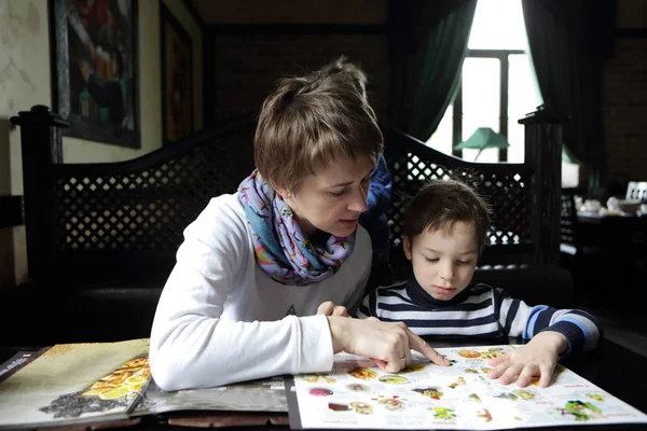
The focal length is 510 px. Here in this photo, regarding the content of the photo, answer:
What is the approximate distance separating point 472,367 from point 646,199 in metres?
4.15

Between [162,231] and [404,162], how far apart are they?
80cm

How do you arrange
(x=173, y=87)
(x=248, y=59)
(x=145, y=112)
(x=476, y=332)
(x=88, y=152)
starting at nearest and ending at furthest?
(x=476, y=332) < (x=88, y=152) < (x=145, y=112) < (x=173, y=87) < (x=248, y=59)

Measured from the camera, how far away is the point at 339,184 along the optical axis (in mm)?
858

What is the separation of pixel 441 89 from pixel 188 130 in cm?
256

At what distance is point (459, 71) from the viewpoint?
5.26m

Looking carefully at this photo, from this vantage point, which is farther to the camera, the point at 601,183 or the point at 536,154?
the point at 601,183

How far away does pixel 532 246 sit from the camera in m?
1.64

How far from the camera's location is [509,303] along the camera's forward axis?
1056mm

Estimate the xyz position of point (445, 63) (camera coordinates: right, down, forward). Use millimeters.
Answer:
(1251, -1560, 5207)

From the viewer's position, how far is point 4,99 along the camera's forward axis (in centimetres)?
153

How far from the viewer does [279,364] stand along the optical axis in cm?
69

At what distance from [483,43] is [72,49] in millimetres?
4562

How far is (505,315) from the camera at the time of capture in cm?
105

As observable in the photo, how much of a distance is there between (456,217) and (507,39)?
16.8 ft

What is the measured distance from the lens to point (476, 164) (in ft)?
5.33

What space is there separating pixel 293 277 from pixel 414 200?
0.33 m

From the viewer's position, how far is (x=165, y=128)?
3.53 m

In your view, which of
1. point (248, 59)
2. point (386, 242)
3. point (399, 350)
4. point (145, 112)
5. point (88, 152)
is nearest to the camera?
point (399, 350)

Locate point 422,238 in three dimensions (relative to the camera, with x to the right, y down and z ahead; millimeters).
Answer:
(207, 49, 1068)

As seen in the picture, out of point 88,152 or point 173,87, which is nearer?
point 88,152

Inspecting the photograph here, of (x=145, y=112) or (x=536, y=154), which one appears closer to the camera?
(x=536, y=154)

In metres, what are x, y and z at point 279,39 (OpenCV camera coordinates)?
(-0.44, -1.79, 5.18)
